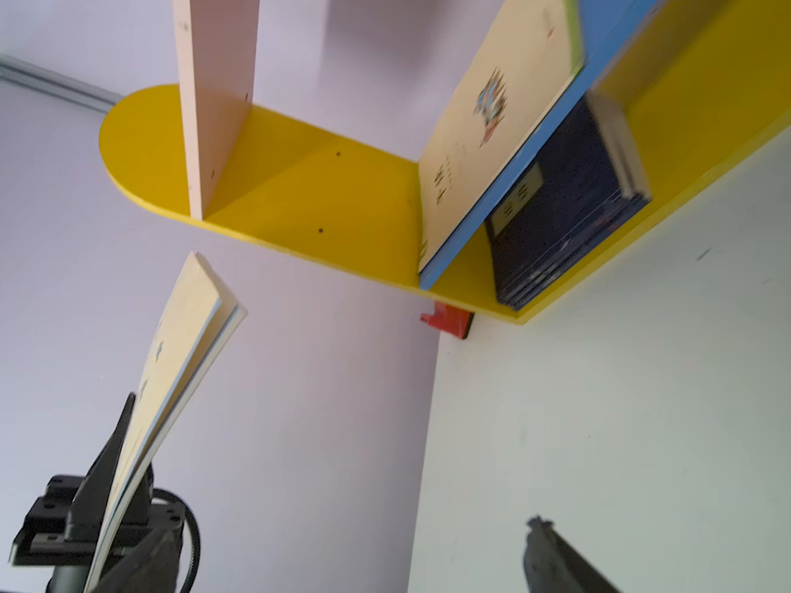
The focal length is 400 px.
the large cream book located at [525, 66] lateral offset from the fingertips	right: 13.9 cm
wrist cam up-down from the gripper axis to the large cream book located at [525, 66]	up: 11.6 cm
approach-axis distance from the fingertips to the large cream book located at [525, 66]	30.6 cm
